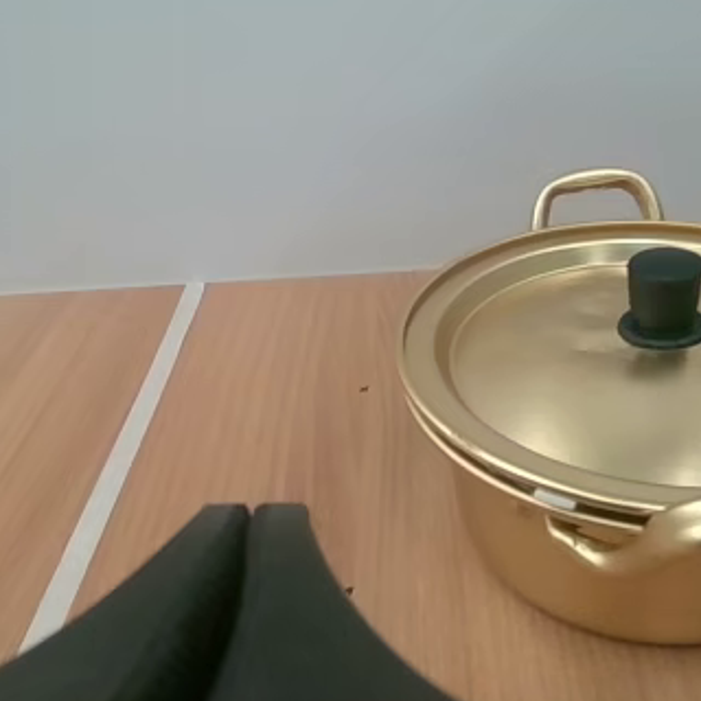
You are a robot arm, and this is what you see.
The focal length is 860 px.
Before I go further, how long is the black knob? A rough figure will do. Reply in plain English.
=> Looks like 3 centimetres.
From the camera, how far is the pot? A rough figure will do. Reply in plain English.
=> Approximately 21 centimetres.
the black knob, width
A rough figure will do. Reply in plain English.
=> roughly 2 centimetres
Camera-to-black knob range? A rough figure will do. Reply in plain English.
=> The depth is 26 centimetres.
